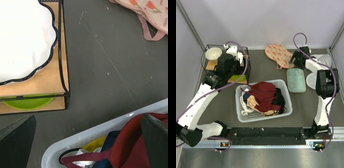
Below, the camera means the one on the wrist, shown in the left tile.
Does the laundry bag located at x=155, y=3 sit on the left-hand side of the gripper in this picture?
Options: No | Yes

No

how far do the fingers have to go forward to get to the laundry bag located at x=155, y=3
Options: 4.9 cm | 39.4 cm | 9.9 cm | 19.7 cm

39.4 cm

